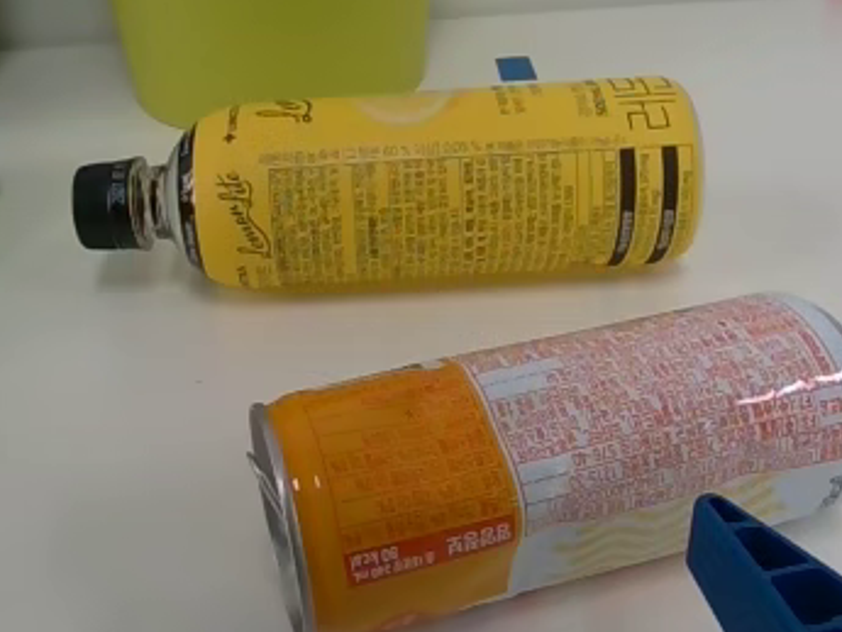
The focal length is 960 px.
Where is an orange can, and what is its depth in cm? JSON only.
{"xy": [564, 462], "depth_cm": 19.1}
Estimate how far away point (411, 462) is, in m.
0.189
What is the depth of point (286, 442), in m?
0.191
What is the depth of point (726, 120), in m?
0.442
